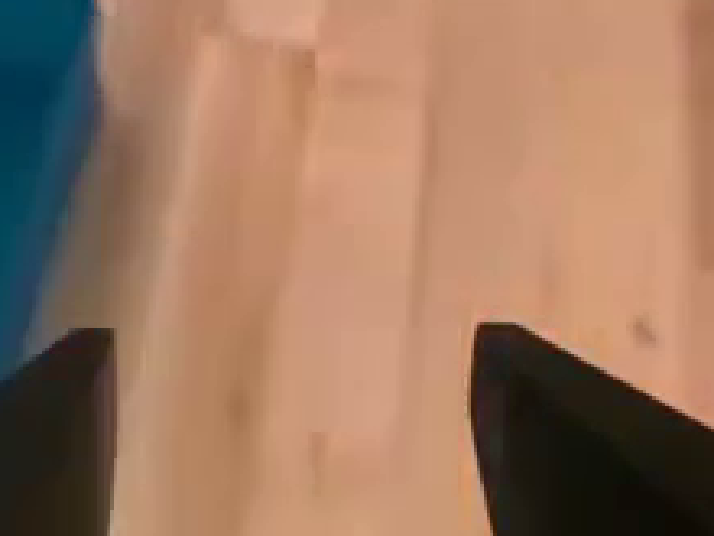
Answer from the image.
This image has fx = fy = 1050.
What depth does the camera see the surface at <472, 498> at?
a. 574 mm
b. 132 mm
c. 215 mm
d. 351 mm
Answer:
d. 351 mm
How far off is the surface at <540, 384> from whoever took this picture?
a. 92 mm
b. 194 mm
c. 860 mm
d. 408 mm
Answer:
a. 92 mm
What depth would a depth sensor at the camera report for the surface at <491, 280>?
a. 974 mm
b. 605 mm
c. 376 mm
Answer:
c. 376 mm
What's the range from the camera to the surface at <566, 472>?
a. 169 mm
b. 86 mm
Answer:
b. 86 mm
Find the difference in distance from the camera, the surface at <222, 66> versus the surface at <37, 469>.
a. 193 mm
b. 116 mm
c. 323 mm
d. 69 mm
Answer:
c. 323 mm
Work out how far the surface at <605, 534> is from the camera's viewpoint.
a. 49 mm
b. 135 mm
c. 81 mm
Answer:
c. 81 mm
